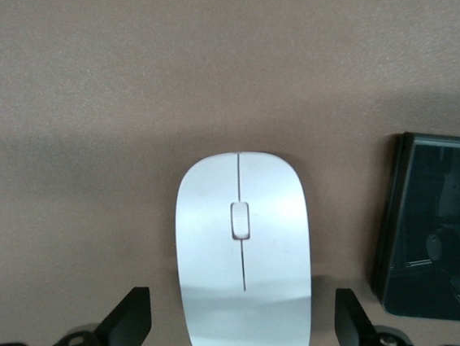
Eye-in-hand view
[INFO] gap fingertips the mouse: 0.049 m
